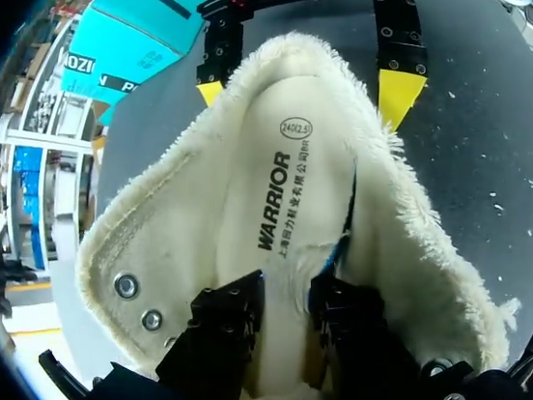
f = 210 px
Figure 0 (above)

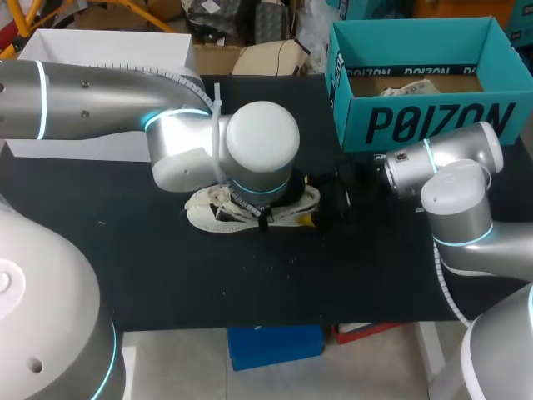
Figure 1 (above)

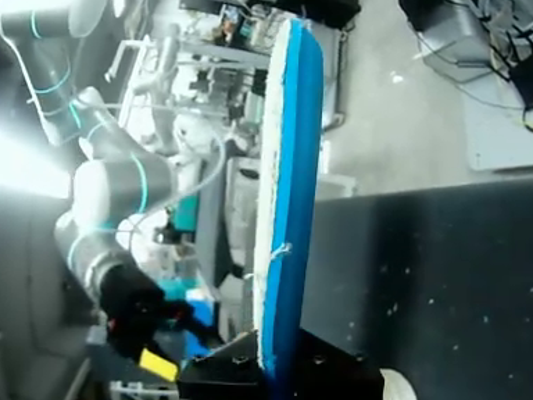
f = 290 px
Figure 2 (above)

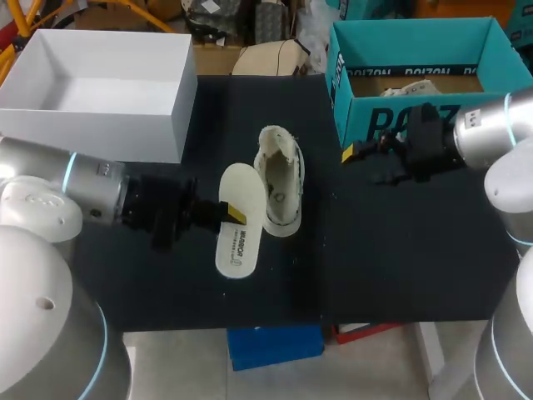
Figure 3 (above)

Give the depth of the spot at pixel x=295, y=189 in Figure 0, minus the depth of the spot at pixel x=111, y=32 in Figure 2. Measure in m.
-3.999 m

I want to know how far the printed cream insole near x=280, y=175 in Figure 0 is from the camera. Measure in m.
about 0.100 m

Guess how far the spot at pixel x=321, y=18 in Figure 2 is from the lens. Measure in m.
about 1.811 m

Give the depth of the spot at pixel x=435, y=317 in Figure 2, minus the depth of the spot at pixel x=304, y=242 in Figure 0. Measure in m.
0.093 m

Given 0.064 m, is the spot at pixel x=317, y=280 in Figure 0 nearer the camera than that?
no

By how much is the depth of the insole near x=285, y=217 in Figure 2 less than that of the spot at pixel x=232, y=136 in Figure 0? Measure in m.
0.020 m

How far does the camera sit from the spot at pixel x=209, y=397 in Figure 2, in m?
about 0.069 m

